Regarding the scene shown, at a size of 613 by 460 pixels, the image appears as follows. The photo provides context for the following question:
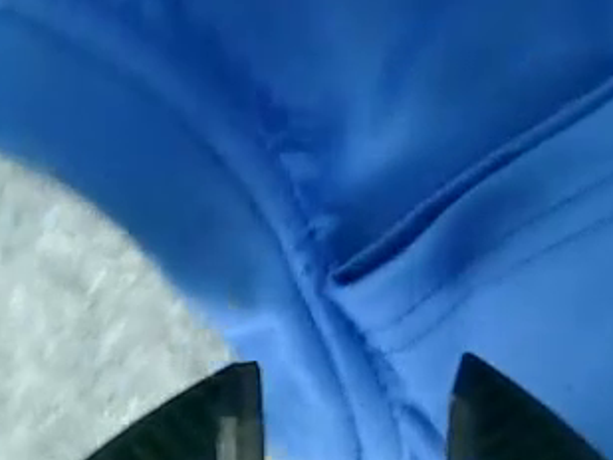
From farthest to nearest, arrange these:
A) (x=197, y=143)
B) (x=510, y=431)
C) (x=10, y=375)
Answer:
1. (x=10, y=375)
2. (x=197, y=143)
3. (x=510, y=431)

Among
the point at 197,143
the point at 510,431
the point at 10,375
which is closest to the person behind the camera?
the point at 510,431

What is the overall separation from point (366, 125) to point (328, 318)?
0.033 m

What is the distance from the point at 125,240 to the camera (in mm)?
152

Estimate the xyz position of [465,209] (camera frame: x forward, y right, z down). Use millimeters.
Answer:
(145, 26, -3)

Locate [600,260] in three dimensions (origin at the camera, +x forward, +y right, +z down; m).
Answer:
(0.151, 0.049, 0.005)

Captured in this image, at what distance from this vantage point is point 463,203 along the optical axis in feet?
0.475

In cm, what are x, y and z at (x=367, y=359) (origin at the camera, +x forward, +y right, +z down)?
(15.5, 1.1, 2.3)

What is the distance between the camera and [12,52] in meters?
0.123

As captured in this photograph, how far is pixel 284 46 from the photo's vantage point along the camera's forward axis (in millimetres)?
138

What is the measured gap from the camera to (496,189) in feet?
0.472

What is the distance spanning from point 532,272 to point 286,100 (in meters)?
0.051

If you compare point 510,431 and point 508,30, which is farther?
point 508,30

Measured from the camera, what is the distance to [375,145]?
143mm

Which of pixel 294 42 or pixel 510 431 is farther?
pixel 294 42

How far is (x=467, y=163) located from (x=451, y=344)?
1.26 inches

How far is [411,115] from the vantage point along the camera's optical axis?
14.1 centimetres

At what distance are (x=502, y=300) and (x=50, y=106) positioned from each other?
8.0 cm

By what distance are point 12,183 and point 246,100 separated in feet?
0.137

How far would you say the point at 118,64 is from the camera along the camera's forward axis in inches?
5.07

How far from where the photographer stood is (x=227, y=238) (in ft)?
0.466

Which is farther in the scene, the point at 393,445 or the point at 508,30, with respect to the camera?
the point at 393,445

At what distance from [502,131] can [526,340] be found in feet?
0.125
